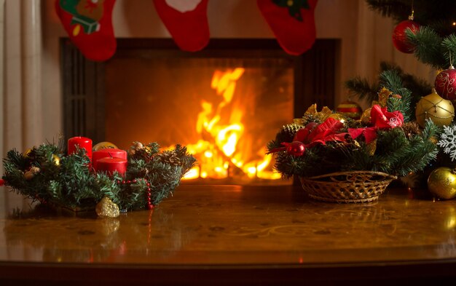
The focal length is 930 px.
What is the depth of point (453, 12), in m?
2.869
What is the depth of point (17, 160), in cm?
217.8
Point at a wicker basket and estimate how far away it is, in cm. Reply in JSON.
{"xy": [347, 186], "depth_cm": 216.3}
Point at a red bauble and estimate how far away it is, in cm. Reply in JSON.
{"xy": [403, 37], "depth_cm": 274.1}
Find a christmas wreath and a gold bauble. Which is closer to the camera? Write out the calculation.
Christmas wreath: at (356, 142), depth ≈ 214.1 cm
Gold bauble: at (434, 110), depth ≈ 239.7 cm
Comparison: 214.1 < 239.7
Closer to the camera: christmas wreath
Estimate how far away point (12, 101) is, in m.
3.636
